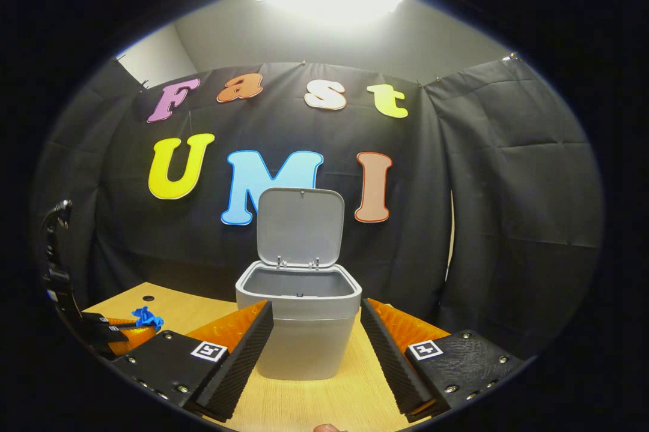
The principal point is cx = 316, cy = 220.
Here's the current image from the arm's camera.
<question>Please provide the camera-relative position of the lid as an (x, y, z) triple in cm, using the convention x right, y up, z backward.</question>
<answer>(-3.8, -0.5, -42.7)</answer>
